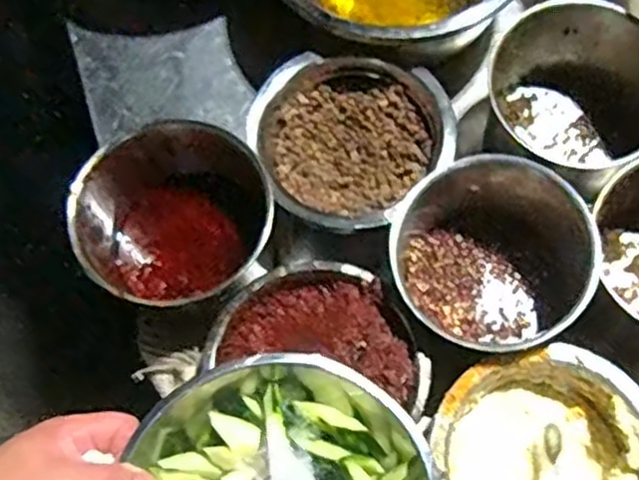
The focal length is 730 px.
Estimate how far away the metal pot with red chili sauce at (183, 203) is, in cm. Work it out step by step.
Opposite edges: (66, 215), (274, 215)
True size ≈ 17.2 cm
Apparent size = 274 - 66 = 208 px
Distance from the camera = focal length * true size / apparent size = 730 * 17.2 / 208 = 60.4 cm
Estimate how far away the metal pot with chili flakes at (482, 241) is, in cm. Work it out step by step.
Opposite edges: (388, 256), (602, 256)
True size ≈ 17.8 cm
Apparent size = 602 - 388 = 214 px
Distance from the camera = focal length * true size / apparent size = 730 * 17.8 / 214 = 60.7 cm
